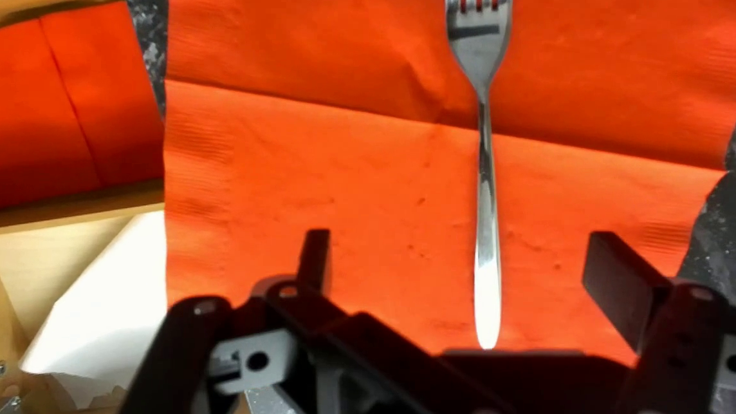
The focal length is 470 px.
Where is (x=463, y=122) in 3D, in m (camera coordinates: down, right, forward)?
(-0.036, 0.041, 0.200)

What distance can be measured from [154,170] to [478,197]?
0.269 meters

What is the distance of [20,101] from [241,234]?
0.255 m

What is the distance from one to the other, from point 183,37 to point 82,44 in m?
0.194

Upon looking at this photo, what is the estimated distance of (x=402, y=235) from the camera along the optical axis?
0.218 metres

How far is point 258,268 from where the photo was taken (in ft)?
0.753

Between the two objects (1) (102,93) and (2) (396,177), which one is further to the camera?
(1) (102,93)

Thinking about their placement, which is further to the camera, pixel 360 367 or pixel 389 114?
pixel 389 114

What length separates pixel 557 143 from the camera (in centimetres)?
20.0

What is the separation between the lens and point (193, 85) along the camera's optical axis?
0.203 m

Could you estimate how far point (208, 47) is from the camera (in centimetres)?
19.7

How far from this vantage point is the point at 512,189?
20.8 centimetres

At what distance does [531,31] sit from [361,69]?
7.0cm

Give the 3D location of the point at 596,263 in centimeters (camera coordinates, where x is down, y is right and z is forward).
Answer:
(1.8, 7.4, 15.4)

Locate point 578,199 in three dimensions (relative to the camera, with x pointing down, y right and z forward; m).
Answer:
(-0.003, 0.093, 0.208)

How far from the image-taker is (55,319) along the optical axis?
1.343 ft

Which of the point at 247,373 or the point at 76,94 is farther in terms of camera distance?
the point at 76,94

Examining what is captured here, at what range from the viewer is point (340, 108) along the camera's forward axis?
0.201 meters

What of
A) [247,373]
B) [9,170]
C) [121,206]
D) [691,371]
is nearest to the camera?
[691,371]

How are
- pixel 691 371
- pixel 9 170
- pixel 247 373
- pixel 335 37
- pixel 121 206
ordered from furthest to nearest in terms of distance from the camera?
1. pixel 9 170
2. pixel 121 206
3. pixel 335 37
4. pixel 247 373
5. pixel 691 371

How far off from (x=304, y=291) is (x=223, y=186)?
116 mm

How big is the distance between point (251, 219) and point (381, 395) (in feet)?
0.506

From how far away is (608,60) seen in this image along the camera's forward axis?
0.618 ft
